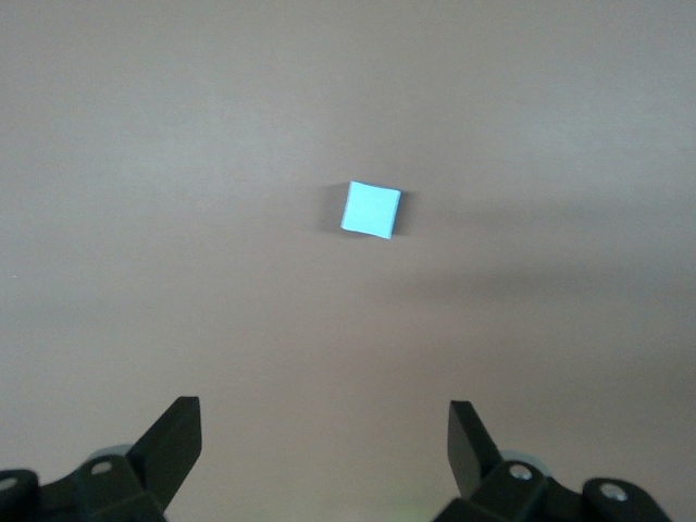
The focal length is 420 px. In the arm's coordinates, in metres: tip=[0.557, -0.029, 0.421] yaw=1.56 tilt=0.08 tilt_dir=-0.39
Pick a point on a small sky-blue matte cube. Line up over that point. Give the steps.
Small sky-blue matte cube: at (371, 206)
Spot straight below the gripper: (352, 261)
Offset right in the picture ~ 0.025 m
Offset up in the picture ~ 0.077 m
Picture right, in the arm's axes = (cos(yaw), sin(yaw)) = (cos(1.56), sin(1.56)) = (0.011, 1.000)
Picture up, in the arm's axes = (-sin(yaw), cos(yaw)) = (-1.000, 0.011)
Move = offset right * picture right + offset up * picture up = 0.025 * (0.011, 1.000) + 0.077 * (-1.000, 0.011) = (-0.077, 0.026) m
Target = tip + move = (0.557, -0.029) + (-0.077, 0.026) = (0.480, -0.003) m
Length of the move = sqrt((-0.077)**2 + 0.026**2) = 0.081 m
Already lined up (within 0.02 m)? 0.081 >= 0.02, so no
